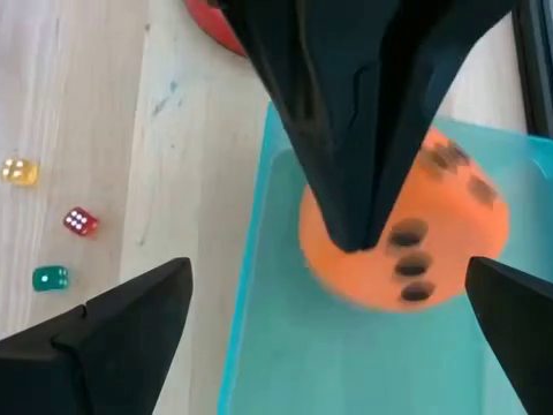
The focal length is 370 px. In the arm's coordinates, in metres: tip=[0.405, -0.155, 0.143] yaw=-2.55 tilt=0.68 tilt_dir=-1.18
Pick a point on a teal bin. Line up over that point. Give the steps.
Teal bin: pixel (256, 334)
Where the gripper would land: (276, 302)
Gap right in the image ≈ -0.013 m
Gap up in the image ≈ -0.020 m
Image right, in the arm's axes = (cos(yaw), sin(yaw)) = (cos(-2.55), sin(-2.55)) = (-0.830, -0.558)
Image up, in the arm's axes = (-sin(yaw), cos(yaw)) = (0.558, -0.830)
Move = gap right * image right + gap up * image up = -0.013 * (-0.830, -0.558) + (-0.020) * (0.558, -0.830) = (0.000, 0.024) m
New position = tip + move = (0.405, -0.155) + (0.000, 0.024) = (0.405, -0.131) m
Distance to move = sqrt(0.000^2 + 0.024^2) = 0.024 m
Lined up already (within 0.02 m)? 0.024 >= 0.02, so no
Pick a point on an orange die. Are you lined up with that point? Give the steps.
Orange die: pixel (411, 249)
Where the gripper would land: (276, 302)
Gap right in the image ≈ 0.051 m
Gap up in the image ≈ 0.018 m
Image right, in the arm's axes = (cos(yaw), sin(yaw)) = (cos(-2.55), sin(-2.55)) = (-0.830, -0.558)
Image up, in the arm's axes = (-sin(yaw), cos(yaw)) = (0.558, -0.830)
Move = gap right * image right + gap up * image up = 0.051 * (-0.830, -0.558) + 0.018 * (0.558, -0.830) = (-0.032, -0.043) m
New position = tip + move = (0.405, -0.155) + (-0.032, -0.043) = (0.373, -0.198) m
Distance to move = sqrt((-0.032)^2 + (-0.043)^2) = 0.054 m
Lined up (within 0.02 m)? 0.054 >= 0.02, so no
